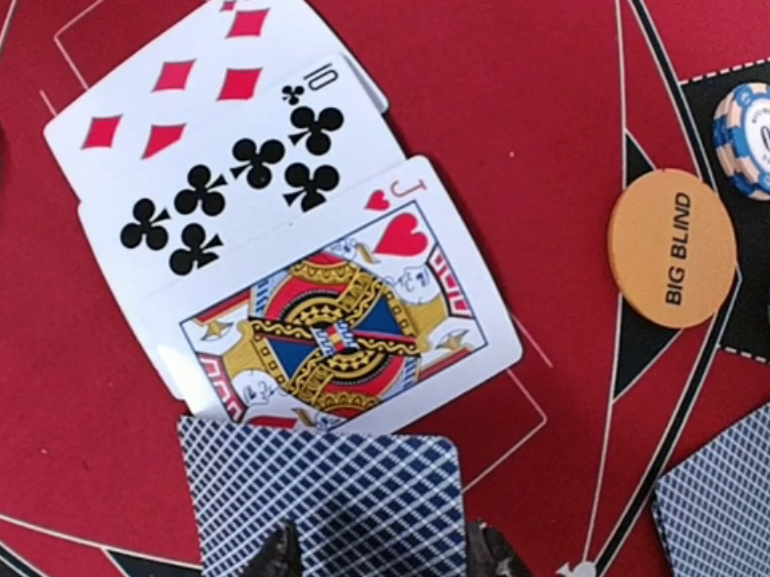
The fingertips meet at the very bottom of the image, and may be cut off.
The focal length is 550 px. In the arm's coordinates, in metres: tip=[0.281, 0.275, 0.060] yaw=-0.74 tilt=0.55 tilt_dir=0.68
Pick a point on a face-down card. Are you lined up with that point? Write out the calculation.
Face-down card: at (323, 523)
Going straight down, the gripper lands at: (387, 552)
Gap right in the image ≈ -0.012 m
Gap up in the image ≈ 0.004 m
Image right, in the arm's axes = (cos(yaw), sin(yaw)) = (cos(-0.74), sin(-0.74)) = (0.738, -0.674)
Image up, in the arm's axes = (-sin(yaw), cos(yaw)) = (0.674, 0.738)
Move = gap right × image right + gap up × image up = -0.012 × (0.738, -0.674) + 0.004 × (0.674, 0.738) = (-0.006, 0.011) m
New position = tip + move = (0.281, 0.275) + (-0.006, 0.011) = (0.275, 0.286) m
Distance to move = √((-0.006)² + 0.011²) = 0.013 m
Lined up (within 0.02 m)? 0.013 < 0.02, so yes
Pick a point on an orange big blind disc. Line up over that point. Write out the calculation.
Orange big blind disc: at (671, 249)
Going straight down, the gripper lands at: (387, 552)
Gap right in the image ≈ 0.091 m
Gap up in the image ≈ 0.064 m
Image right, in the arm's axes = (cos(yaw), sin(yaw)) = (cos(-0.74), sin(-0.74)) = (0.738, -0.674)
Image up, in the arm's axes = (-sin(yaw), cos(yaw)) = (0.674, 0.738)
Move = gap right × image right + gap up × image up = 0.091 × (0.738, -0.674) + 0.064 × (0.674, 0.738) = (0.110, -0.014) m
New position = tip + move = (0.281, 0.275) + (0.110, -0.014) = (0.391, 0.261) m
Distance to move = √(0.110² + (-0.014)²) = 0.111 m
Lined up already (within 0.02 m)? 0.111 ≥ 0.02, so no
